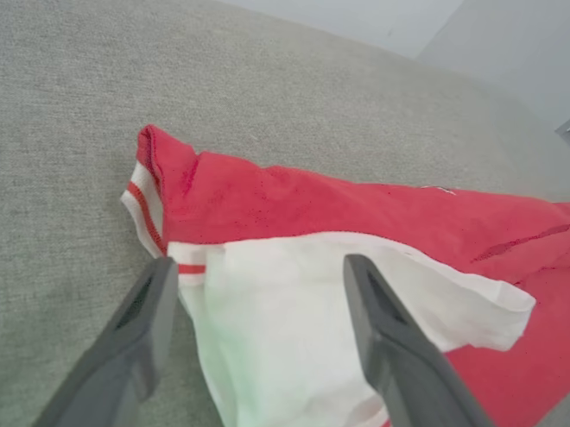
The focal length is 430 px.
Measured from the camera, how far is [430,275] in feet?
0.633

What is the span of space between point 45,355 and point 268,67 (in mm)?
207

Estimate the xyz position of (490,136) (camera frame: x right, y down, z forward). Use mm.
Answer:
(187, -71, 390)

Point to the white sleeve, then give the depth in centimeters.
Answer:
(286, 331), 15.3 centimeters

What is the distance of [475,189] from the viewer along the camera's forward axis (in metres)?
0.315

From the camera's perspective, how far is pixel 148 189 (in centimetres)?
16.3

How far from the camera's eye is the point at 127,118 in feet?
0.631

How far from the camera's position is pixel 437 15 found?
72.8 centimetres

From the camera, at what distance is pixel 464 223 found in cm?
26.9

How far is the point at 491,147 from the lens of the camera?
0.377 m

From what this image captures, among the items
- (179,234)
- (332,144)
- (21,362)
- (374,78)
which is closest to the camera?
(21,362)

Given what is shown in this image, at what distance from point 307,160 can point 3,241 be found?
5.82 inches

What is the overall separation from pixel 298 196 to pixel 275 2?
1.500ft

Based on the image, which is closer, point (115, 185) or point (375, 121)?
point (115, 185)

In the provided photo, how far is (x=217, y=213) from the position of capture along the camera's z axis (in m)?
0.175

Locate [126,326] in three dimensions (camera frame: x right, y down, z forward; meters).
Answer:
(-0.030, 0.022, 0.080)

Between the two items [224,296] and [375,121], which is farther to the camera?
[375,121]

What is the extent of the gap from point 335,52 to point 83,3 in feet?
0.606
